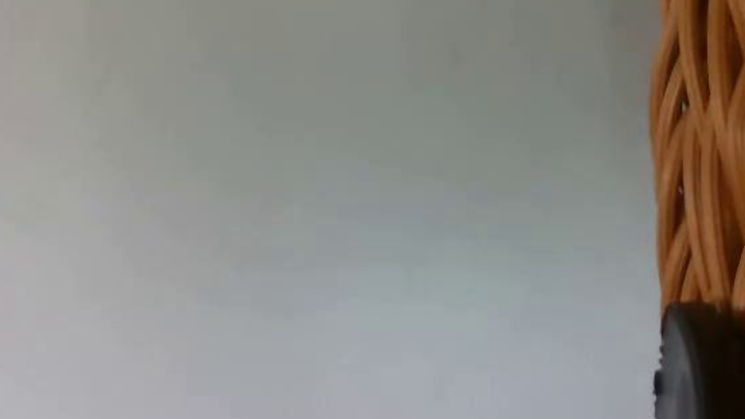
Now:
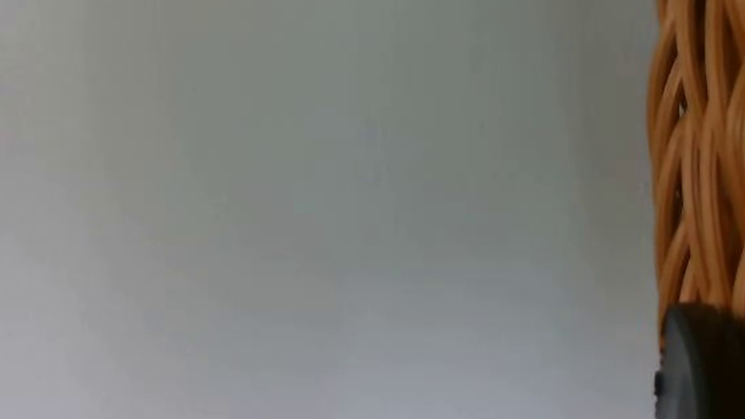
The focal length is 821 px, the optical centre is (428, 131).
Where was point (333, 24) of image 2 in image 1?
[291, 359]
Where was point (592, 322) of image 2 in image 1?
out of view
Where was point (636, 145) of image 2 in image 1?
[593, 409]
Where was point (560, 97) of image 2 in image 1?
[515, 379]
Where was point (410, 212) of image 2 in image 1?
out of view
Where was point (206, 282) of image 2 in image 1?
out of view
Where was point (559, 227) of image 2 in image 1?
out of view
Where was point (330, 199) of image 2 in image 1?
out of view
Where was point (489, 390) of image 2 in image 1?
out of view
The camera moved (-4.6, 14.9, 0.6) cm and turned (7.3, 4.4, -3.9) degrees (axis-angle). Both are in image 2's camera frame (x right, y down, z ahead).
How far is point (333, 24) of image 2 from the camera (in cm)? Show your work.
Match in image 1: (291, 359)
Lens distortion: small
Corrected for the turn = (291, 359) rotated by (-7.3, -4.4, 3.9) degrees = (197, 469)
Disparity in y = 469 - 24 = 445 px
Pixels from centre = 469 - 131 = 338 px
Depth = (focal length * move down - pixels from centre * move ahead) / disparity = (821 * 14.9 - 338 * 0.6) / 445 = (12232.9 - 202.8) / 445 = 12030.1 / 445 = 27.0 cm
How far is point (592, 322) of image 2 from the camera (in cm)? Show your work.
Match in image 1: out of view, so can't triangulate
Depth ~ 29.8 cm
